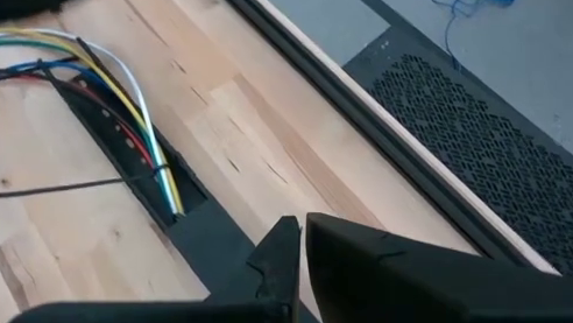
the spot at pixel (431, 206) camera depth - 377 mm.
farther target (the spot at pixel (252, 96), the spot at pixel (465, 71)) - The spot at pixel (465, 71).
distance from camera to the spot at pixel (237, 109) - 412 mm.
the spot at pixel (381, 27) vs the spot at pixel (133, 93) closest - The spot at pixel (133, 93).
